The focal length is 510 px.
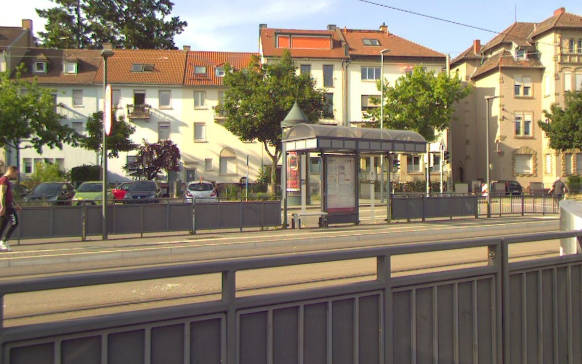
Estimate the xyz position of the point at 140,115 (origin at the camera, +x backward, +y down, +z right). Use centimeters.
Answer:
(-4725, -595, -1406)

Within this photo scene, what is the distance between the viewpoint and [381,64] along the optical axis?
50.0 metres

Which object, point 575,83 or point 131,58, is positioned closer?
point 575,83

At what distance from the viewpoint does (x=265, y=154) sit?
159 feet

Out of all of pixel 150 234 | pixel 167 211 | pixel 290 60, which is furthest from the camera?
pixel 290 60

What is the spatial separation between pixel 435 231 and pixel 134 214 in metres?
8.19

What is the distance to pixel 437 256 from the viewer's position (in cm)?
1004

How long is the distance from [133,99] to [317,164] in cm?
3970

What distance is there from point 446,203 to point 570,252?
52.8 ft

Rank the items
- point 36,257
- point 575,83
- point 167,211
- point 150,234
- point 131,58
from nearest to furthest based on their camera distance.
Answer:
point 36,257 → point 150,234 → point 167,211 → point 575,83 → point 131,58

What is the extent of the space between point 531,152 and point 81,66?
4512 centimetres

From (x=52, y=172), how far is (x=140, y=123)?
8.57m

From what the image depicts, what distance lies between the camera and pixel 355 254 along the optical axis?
10.3m

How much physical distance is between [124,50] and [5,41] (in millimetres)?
10474

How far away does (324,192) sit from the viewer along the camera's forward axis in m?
16.3

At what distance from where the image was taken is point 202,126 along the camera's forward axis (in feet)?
158

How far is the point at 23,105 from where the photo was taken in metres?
23.9

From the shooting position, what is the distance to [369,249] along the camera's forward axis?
36.3ft

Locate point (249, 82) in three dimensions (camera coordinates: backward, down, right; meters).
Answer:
(-37.10, -6.96, -3.00)

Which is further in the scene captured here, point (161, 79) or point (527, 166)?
point (527, 166)

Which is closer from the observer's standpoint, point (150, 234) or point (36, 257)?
point (36, 257)

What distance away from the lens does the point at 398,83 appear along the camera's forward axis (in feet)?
135

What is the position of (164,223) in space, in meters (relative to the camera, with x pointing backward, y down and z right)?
(-13.61, 1.06, -3.39)
